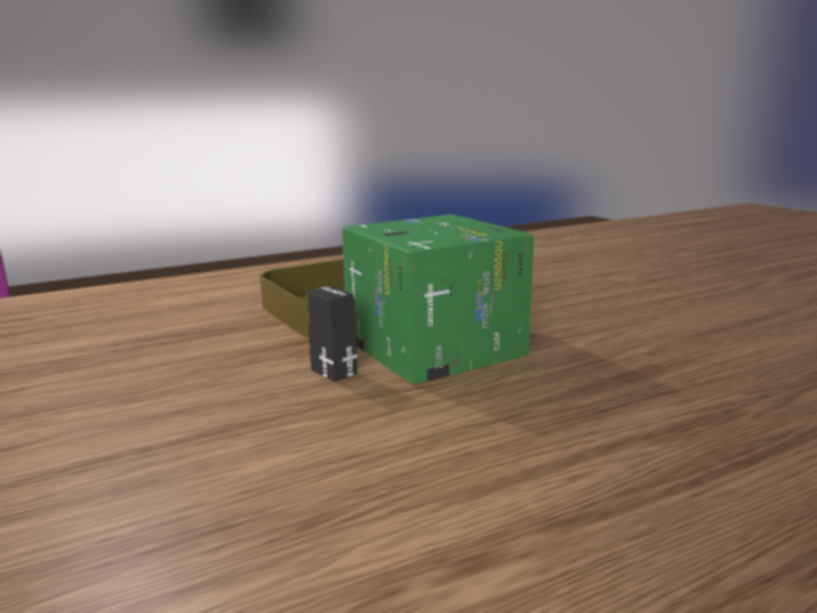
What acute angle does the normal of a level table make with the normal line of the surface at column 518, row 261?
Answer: approx. 90 degrees
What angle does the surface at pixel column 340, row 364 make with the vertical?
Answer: approx. 0 degrees
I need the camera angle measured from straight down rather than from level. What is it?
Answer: approx. 72 degrees
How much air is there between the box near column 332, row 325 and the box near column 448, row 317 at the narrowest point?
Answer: approx. 0.021 metres
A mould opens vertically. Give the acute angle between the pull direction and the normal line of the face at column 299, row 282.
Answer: approx. 90 degrees
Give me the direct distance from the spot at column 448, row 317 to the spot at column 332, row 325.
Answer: approx. 0.071 metres
